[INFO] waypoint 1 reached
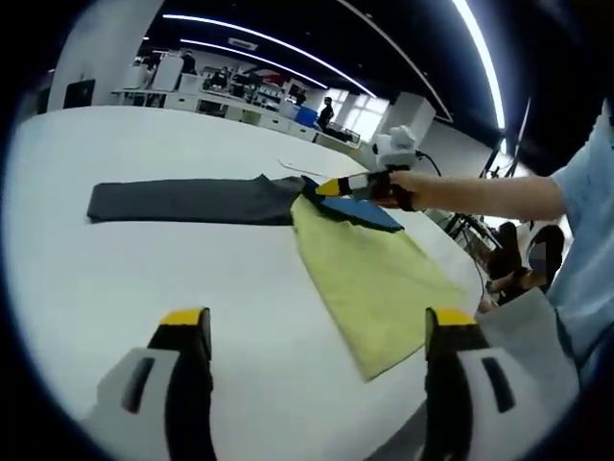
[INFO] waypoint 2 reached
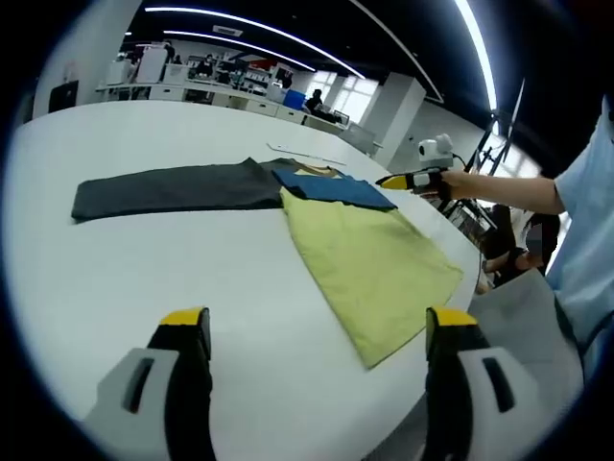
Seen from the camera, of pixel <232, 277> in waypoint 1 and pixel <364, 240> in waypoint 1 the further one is pixel <364, 240> in waypoint 1.
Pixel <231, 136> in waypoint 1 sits 0.60 m from the camera.
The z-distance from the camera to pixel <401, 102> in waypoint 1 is 3.73 m.
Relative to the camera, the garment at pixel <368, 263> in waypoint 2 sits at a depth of 0.26 m.
